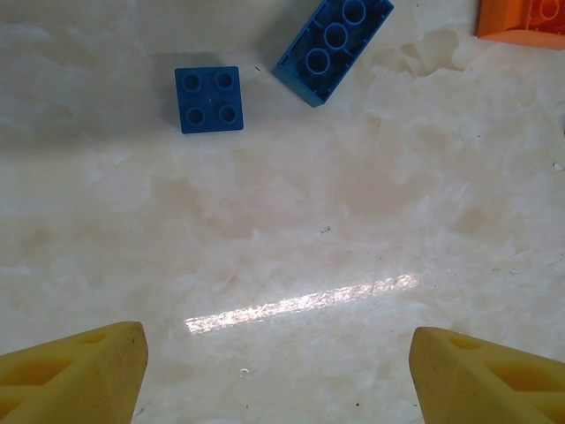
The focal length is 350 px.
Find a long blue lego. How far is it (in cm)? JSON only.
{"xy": [333, 43], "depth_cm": 18.3}
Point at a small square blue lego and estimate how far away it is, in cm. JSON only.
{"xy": [208, 100], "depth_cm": 17.3}
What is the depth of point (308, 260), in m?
0.220
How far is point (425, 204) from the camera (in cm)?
23.0
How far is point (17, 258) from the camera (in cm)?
18.5
